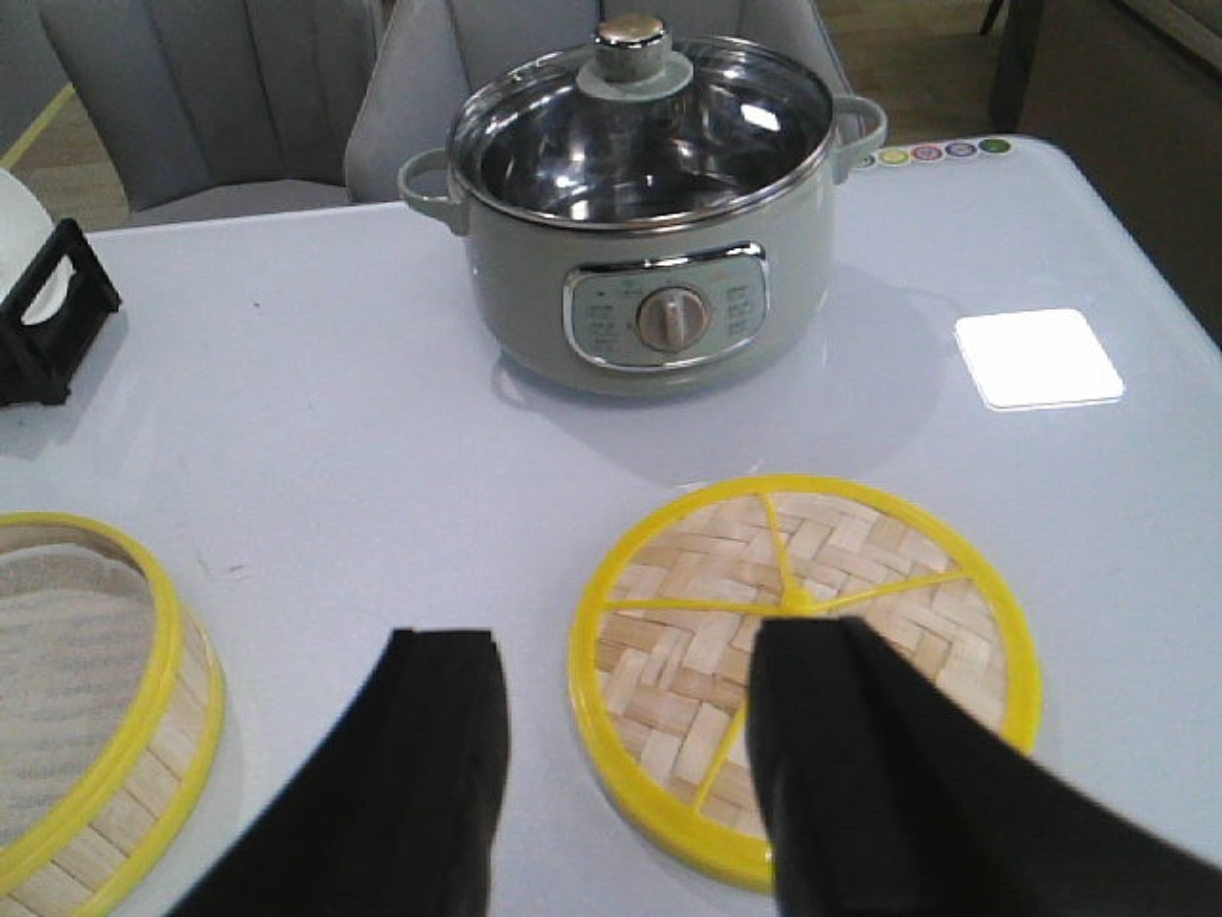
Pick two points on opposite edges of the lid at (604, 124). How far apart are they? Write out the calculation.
True size ≈ 23.5 cm
Opposite edges: (452, 133), (831, 111)
Size in pixels = √((831 − 452)² + (133 − 111)²) = 380 px
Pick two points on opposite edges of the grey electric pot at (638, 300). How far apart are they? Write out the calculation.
True size ≈ 25.3 cm
Opposite edges: (450, 135), (827, 277)
Size in pixels = √((827 − 450)² + (277 − 135)²) = 403 px
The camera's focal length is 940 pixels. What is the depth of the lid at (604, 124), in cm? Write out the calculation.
Depth = focal length × true size / size in pixels = 940 × 23.5 / 380 = 58.1 cm
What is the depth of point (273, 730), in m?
0.469
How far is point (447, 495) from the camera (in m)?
0.573
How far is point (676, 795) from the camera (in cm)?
40.8
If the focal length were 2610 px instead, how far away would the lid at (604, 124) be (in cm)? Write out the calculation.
Depth = focal length × true size / size in pixels = 2610 × 23.5 / 380 = 161.4 cm
